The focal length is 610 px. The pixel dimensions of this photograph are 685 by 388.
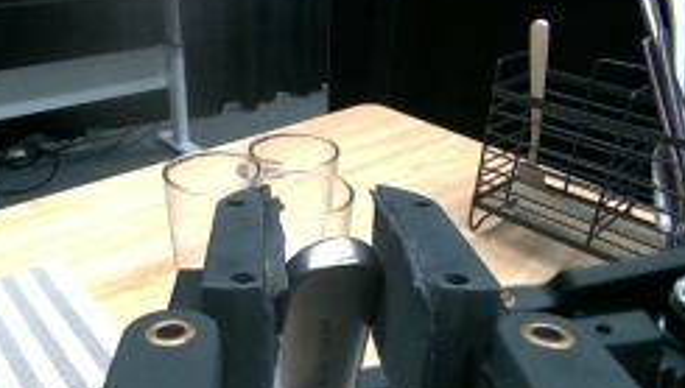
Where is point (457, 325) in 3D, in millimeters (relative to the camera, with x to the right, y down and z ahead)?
(14, 16, 78)

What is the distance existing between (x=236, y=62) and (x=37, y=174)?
0.92 meters

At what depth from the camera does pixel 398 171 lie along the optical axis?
0.65 meters

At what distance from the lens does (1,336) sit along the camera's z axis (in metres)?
0.38

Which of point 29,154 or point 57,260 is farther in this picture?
point 29,154

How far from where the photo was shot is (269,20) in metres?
2.47

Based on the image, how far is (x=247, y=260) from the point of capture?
8.3 cm

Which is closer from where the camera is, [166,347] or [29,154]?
[166,347]

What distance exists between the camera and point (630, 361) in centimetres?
14.1

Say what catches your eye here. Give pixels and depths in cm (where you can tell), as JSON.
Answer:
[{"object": "basket", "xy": [577, 149]}, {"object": "metal utensil", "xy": [322, 358], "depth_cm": 11.1}, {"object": "glasses", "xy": [255, 177]}]

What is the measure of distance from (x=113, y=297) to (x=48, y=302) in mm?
46

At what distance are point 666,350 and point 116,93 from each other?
202.5 cm

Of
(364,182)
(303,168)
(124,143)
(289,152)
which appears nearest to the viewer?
(303,168)

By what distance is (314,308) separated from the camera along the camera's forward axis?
102 millimetres

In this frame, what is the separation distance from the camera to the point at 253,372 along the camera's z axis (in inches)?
3.06

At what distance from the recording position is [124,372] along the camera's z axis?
59mm

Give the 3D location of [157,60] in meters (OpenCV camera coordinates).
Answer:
(-0.629, -0.457, 2.011)

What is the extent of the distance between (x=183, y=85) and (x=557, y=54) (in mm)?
1202
